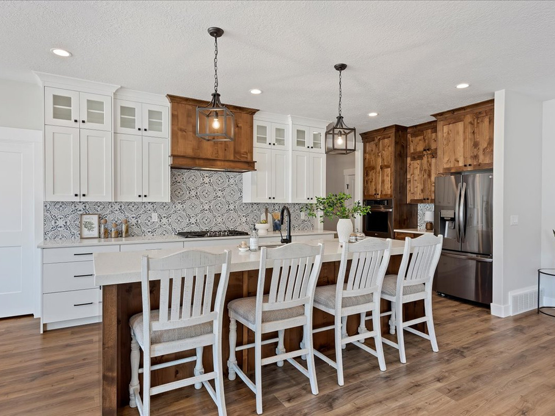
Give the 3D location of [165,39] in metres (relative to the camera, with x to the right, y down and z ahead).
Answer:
(-0.89, -1.35, 2.81)

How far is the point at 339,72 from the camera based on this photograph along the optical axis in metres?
3.43

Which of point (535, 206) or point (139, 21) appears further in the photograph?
point (535, 206)

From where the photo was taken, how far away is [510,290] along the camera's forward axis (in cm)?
405

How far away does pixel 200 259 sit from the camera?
1863 millimetres

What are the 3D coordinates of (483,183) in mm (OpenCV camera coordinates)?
(2544, -301, 4199)

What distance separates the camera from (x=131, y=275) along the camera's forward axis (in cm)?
202

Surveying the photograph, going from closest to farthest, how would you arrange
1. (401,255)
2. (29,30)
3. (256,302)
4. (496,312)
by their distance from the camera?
1. (256,302)
2. (29,30)
3. (401,255)
4. (496,312)

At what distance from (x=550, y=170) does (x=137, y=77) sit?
5065mm

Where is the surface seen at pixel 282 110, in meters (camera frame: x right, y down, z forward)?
(0.07, -1.38, 4.93)

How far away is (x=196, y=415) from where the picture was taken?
2.12m

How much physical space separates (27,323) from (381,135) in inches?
220

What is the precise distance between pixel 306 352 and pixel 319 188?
138 inches

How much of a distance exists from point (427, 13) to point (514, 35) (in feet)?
2.79

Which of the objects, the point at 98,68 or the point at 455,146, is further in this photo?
the point at 455,146

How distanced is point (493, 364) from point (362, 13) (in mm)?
2877

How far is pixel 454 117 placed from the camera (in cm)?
466

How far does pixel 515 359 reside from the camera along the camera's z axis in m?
2.84

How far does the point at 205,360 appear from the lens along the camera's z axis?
8.06 ft

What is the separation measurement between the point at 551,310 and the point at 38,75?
6.38m

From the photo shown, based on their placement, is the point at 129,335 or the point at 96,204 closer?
the point at 129,335

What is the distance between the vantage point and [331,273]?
302 cm

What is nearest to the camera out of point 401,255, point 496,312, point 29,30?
point 29,30
